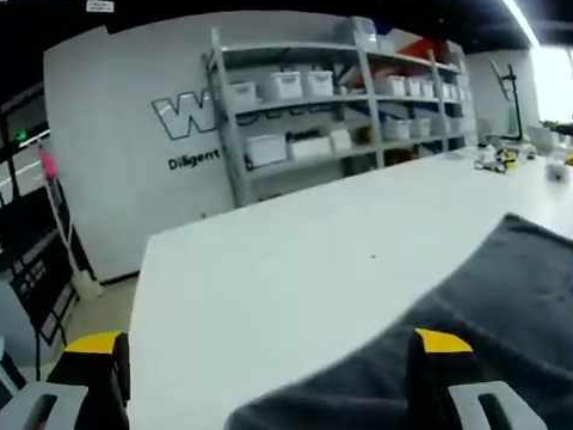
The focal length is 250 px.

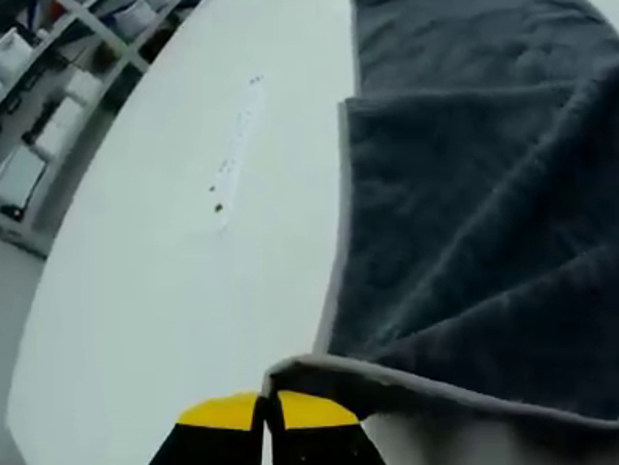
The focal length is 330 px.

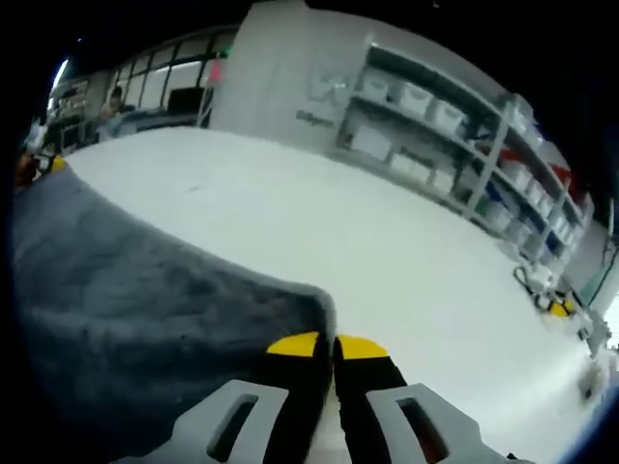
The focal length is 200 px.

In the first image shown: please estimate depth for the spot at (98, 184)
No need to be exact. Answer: I'd estimate 1.9 m.
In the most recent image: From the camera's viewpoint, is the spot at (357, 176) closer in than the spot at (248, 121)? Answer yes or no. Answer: yes
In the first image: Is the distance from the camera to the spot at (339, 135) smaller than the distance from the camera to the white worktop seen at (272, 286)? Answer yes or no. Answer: no
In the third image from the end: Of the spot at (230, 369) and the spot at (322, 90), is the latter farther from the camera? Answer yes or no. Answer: yes
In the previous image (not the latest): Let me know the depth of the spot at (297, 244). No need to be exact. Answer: The depth is 0.3 m.
